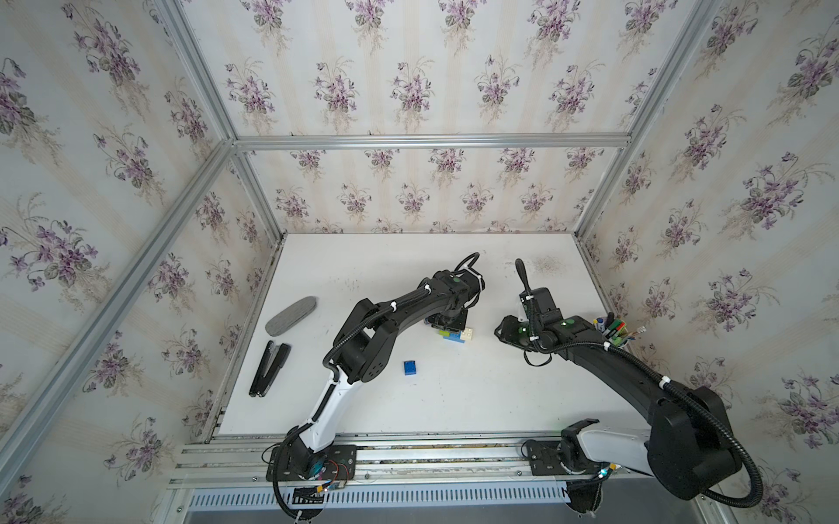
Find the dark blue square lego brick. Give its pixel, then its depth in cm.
(410, 365), 87.8 cm
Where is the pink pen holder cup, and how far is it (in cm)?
(616, 332), 84.8 cm
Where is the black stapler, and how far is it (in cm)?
(275, 356), 88.1 cm
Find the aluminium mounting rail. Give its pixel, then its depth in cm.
(381, 453), 76.5 cm
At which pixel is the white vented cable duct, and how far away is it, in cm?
(249, 500), 69.7 cm
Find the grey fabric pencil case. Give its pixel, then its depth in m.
(286, 318), 0.946 m
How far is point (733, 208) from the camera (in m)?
0.696
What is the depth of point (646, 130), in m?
0.924
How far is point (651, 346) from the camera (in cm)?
92.5
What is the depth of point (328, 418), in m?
0.602
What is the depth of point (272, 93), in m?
0.871
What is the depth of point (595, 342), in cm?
56.3
